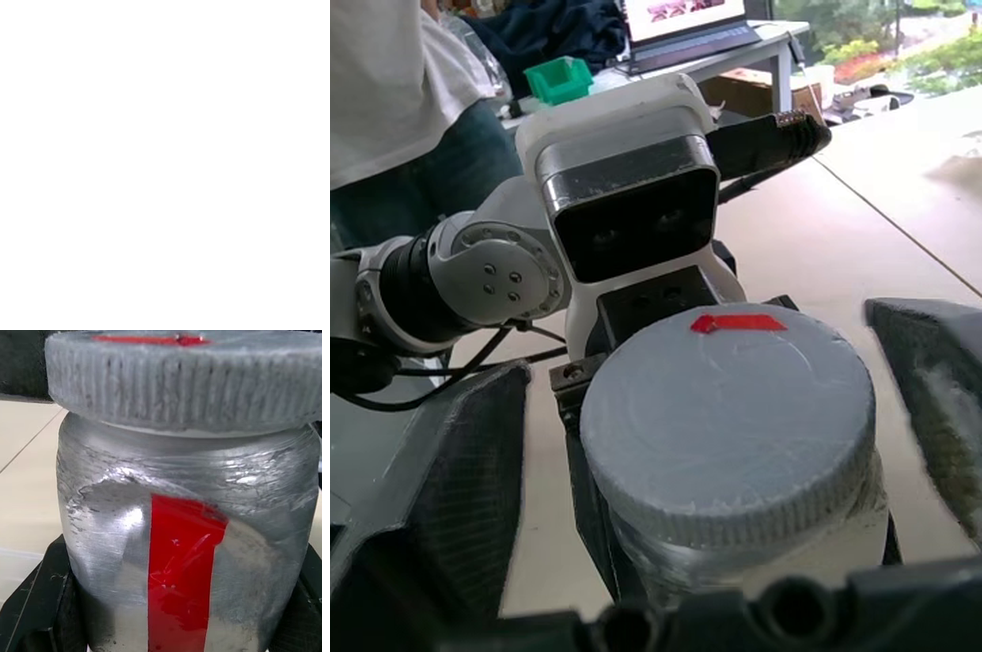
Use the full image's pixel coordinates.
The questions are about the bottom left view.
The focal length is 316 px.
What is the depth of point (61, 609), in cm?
6.1
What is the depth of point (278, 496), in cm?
5.5
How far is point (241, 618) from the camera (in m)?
0.06
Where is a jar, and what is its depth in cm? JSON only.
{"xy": [184, 582], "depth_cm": 5.6}
